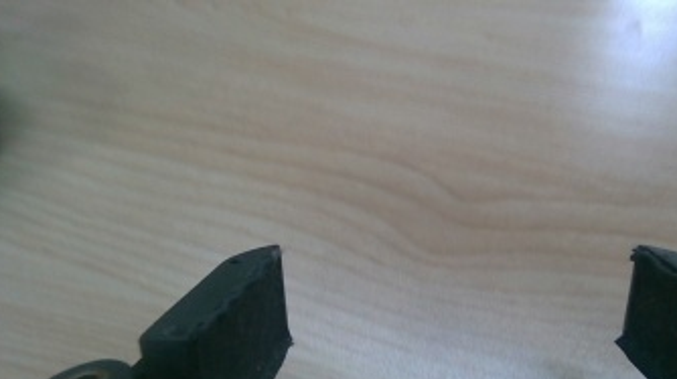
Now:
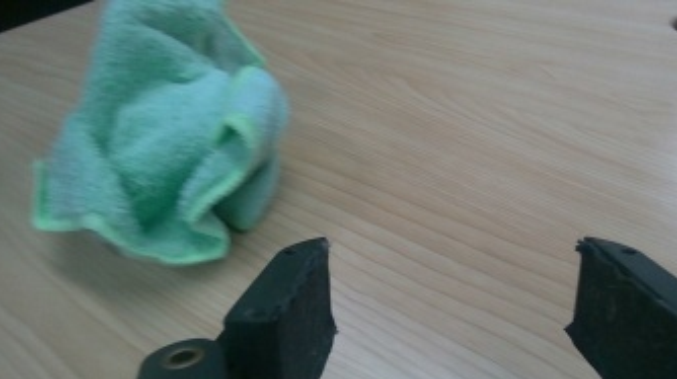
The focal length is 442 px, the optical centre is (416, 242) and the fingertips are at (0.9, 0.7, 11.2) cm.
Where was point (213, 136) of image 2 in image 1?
out of view
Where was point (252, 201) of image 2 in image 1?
out of view
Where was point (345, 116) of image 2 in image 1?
[101, 45]
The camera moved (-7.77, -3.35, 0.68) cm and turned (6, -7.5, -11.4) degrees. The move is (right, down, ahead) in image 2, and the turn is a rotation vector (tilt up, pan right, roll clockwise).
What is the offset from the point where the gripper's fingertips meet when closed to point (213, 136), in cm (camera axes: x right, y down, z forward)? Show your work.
Match in image 1: out of view, so can't triangulate
Estimated depth ≈ 17.9 cm
Right of the camera = (x - centre x) * depth / focal length = (213 - 416) * 17.9 / 442 = -8.2 cm
Down from the camera = (y - centre y) * depth / focal length = (136 - 242) * 17.9 / 442 = -4.3 cm
From the fingertips = (right, down, depth) - fingertips = (-8.2, -4.3, 17.9) - (0.9, 0.7, 11.2) = (-9.1, -5.0, 6.7) cm
Would the fingertips close on that exact spot? no
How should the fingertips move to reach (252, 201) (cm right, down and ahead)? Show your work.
Match in image 1: out of view, so can't triangulate
Estimated depth ≈ 20.5 cm
Right of the camera = (x - centre x) * depth / focal length = (252 - 416) * 20.5 / 442 = -7.6 cm
Down from the camera = (y - centre y) * depth / focal length = (201 - 242) * 20.5 / 442 = -1.9 cm
From the fingertips = (right, down, depth) - fingertips = (-7.6, -1.9, 20.5) - (0.9, 0.7, 11.2) = (-8.5, -2.6, 9.3) cm
Would the fingertips close on that exact spot? no
